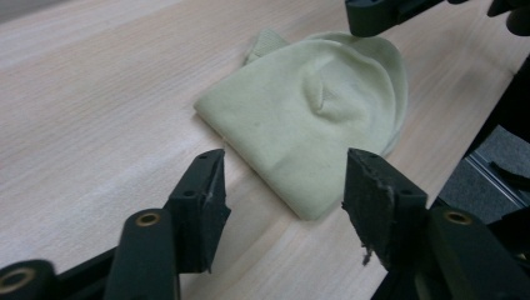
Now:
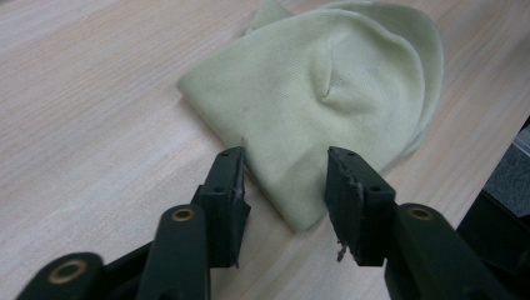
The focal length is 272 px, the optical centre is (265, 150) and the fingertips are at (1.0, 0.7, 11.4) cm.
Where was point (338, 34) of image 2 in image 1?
[322, 58]
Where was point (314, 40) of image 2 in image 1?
[304, 64]
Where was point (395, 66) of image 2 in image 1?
[370, 81]
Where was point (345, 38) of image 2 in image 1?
[329, 61]
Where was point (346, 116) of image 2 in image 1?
[338, 124]
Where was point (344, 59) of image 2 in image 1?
[331, 78]
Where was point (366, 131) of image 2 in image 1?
[356, 134]
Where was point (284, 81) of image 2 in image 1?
[285, 99]
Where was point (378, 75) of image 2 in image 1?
[358, 89]
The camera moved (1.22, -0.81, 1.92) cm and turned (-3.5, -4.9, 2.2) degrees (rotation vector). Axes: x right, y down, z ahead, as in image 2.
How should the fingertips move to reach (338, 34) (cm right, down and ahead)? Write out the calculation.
Match in image 1: (322, 58)
Lens distortion: small
Corrected for the turn = (322, 58) rotated by (3.5, 4.9, -2.2) degrees = (344, 34)
Shift in x = 344 - 338 = 6 px, too small to triangulate
Estimated depth: about 12.1 cm
Right of the camera = (x - centre x) * depth / focal length = (338 - 265) * 12.1 / 272 = 3.2 cm
Down from the camera = (y - centre y) * depth / focal length = (34 - 150) * 12.1 / 272 = -5.2 cm
From the fingertips = (right, down, depth) - fingertips = (3.2, -5.2, 12.1) - (1.0, 0.7, 11.4) = (2.2, -5.9, 0.7) cm
Between the fingers? no
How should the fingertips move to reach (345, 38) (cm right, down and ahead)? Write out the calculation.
Match in image 1: (329, 61)
Lens distortion: small
Corrected for the turn = (329, 61) rotated by (3.5, 4.9, -2.2) degrees = (352, 37)
Shift in x = 352 - 345 = 7 px, too small to triangulate
Estimated depth: about 11.6 cm
Right of the camera = (x - centre x) * depth / focal length = (345 - 265) * 11.6 / 272 = 3.4 cm
Down from the camera = (y - centre y) * depth / focal length = (38 - 150) * 11.6 / 272 = -4.8 cm
From the fingertips = (right, down, depth) - fingertips = (3.4, -4.8, 11.6) - (1.0, 0.7, 11.4) = (2.4, -5.5, 0.2) cm
Between the fingers? no
